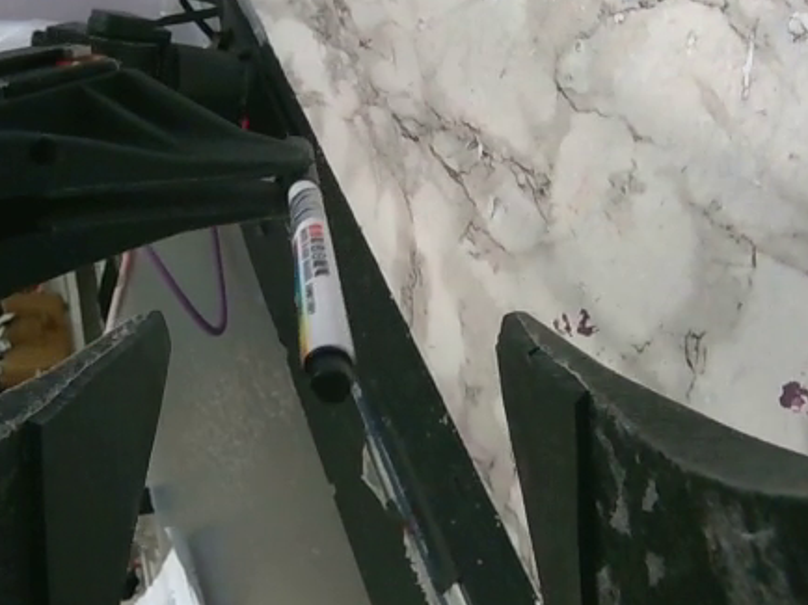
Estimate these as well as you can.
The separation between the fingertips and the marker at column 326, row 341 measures 0.3 cm.
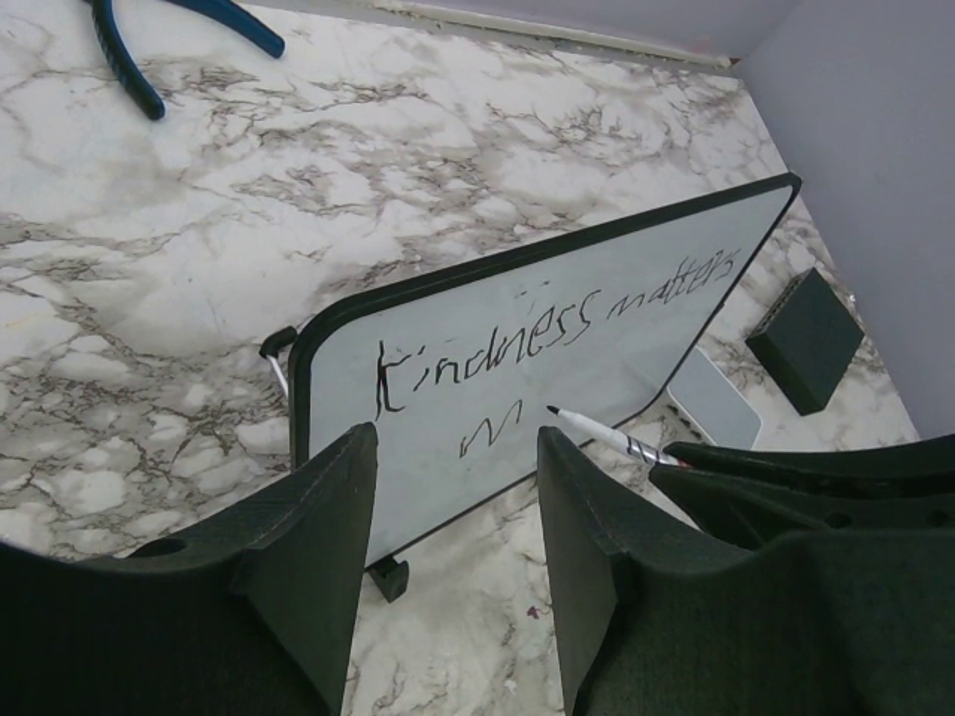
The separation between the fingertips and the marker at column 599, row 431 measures 15.9 cm.
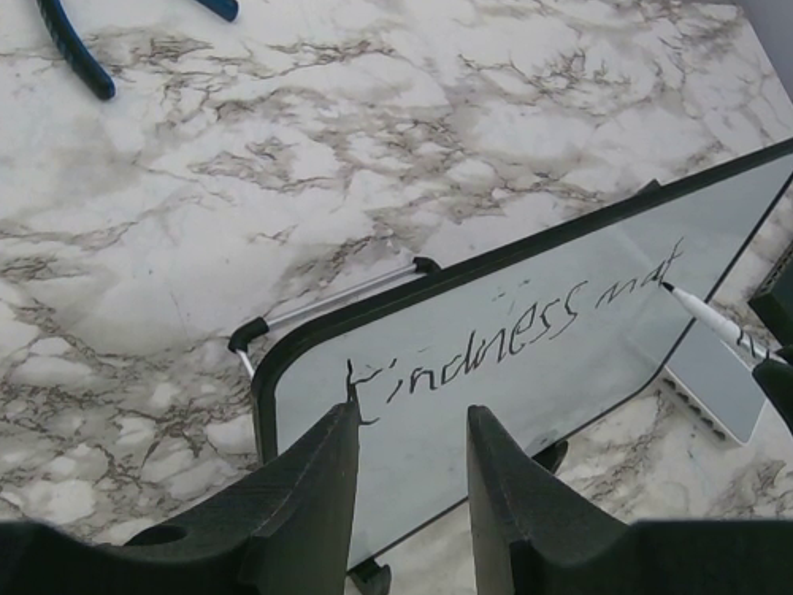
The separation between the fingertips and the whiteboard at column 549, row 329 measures 12.7 cm.
